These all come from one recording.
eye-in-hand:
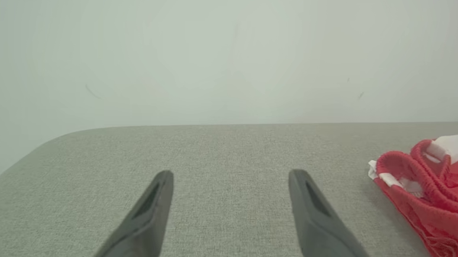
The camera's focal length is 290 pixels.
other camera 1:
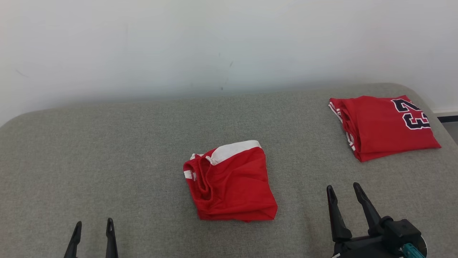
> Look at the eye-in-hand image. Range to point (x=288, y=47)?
628 mm
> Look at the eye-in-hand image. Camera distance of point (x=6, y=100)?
649 mm
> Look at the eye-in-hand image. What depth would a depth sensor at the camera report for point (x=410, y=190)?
255 mm
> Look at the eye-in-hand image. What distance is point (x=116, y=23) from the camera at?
607 mm
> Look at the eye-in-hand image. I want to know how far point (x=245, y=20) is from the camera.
610 mm
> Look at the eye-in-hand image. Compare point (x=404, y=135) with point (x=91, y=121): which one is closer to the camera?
point (x=404, y=135)
